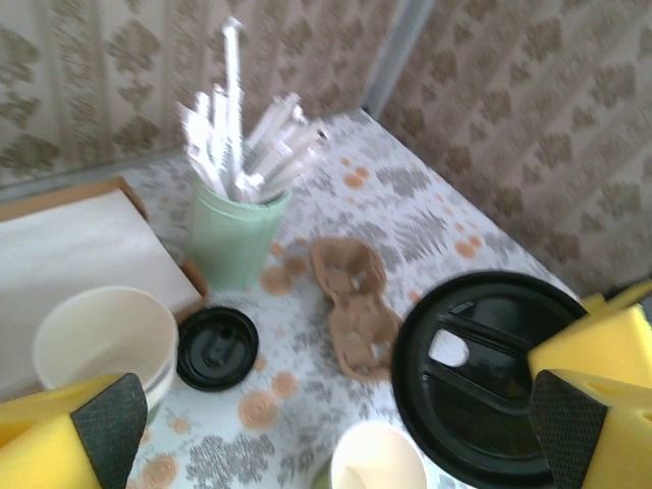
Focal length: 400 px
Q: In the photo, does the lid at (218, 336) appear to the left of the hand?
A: yes
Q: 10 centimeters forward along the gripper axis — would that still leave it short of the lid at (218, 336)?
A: yes
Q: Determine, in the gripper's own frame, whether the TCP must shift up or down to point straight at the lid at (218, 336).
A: down
